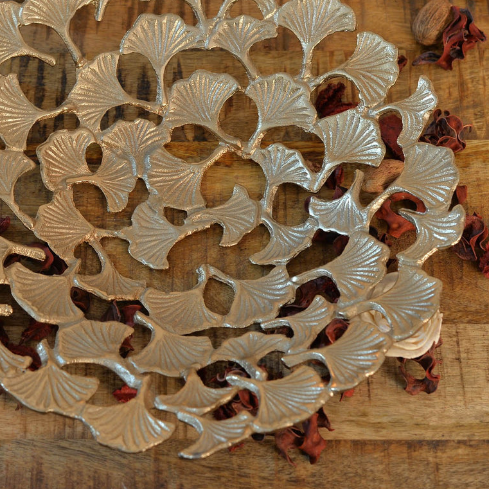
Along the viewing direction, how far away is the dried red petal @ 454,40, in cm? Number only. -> 77.7
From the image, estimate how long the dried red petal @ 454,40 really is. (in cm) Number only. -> 4.5
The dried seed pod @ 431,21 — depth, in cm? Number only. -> 78.2
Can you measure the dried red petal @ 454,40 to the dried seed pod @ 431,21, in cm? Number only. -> 1.9
